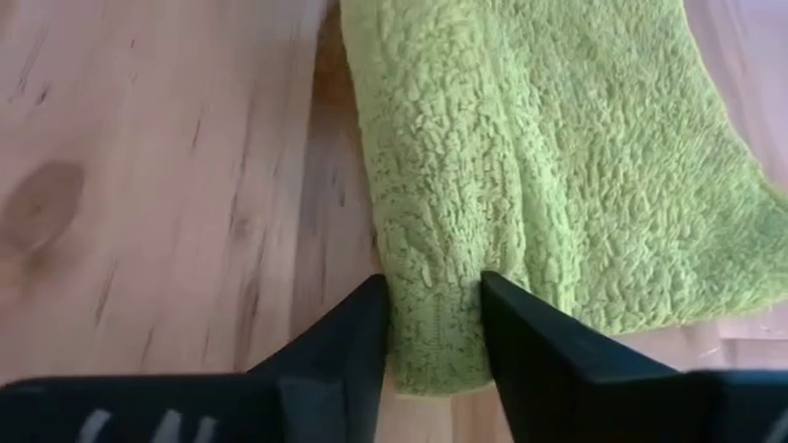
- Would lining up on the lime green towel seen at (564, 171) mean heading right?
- Yep
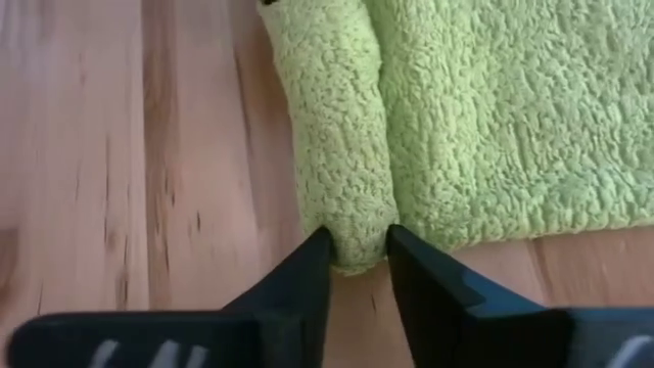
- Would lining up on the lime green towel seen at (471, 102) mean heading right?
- Yep
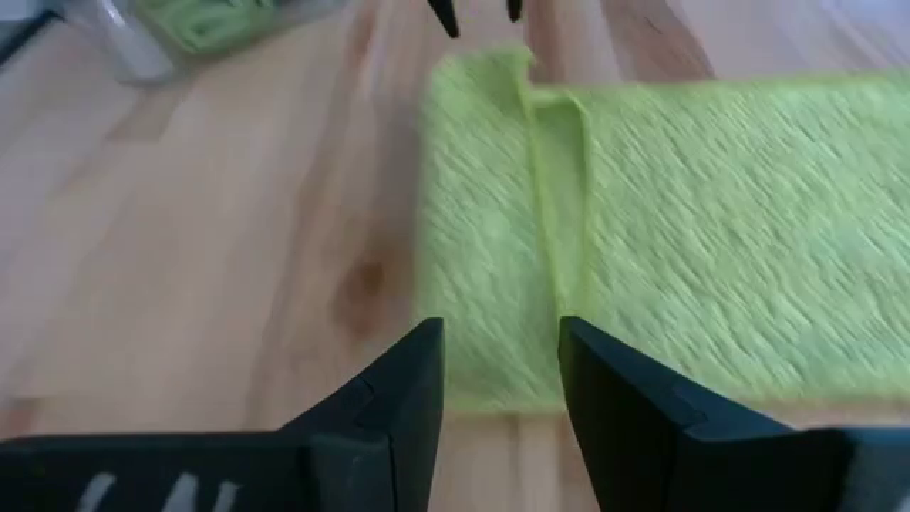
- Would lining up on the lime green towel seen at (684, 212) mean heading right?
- Yep
